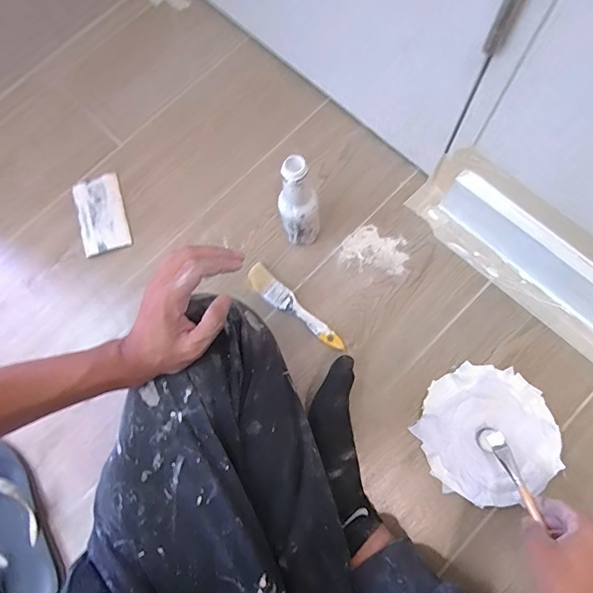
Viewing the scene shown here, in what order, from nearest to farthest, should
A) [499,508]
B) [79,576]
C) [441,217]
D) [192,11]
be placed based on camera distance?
[79,576] → [499,508] → [441,217] → [192,11]

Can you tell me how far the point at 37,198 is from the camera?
71.1 cm

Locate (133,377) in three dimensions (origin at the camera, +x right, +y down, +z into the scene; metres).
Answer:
(-0.160, 0.080, 0.433)

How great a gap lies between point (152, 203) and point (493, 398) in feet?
1.933

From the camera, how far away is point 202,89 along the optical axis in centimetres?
76.0

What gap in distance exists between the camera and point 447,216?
2.260 ft

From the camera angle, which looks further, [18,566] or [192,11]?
[192,11]

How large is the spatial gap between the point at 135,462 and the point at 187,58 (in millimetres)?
657

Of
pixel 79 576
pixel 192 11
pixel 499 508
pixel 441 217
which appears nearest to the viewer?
pixel 79 576

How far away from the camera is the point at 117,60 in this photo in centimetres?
78.0

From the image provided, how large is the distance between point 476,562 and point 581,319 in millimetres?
361

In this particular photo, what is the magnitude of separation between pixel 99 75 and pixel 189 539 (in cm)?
74.3

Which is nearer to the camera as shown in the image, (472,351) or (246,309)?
(246,309)

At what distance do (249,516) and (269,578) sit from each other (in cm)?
5.7

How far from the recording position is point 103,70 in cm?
77.4

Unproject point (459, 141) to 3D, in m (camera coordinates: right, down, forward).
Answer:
(0.216, -0.206, 0.585)

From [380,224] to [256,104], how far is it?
0.995 ft

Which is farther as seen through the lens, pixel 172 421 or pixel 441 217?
pixel 441 217

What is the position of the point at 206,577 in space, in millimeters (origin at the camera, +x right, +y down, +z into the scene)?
(-84, 264, 415)

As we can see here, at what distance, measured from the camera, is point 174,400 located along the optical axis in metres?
0.453

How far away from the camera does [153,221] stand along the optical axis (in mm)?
702

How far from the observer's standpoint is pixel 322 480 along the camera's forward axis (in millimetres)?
505

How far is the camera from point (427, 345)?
2.098 feet
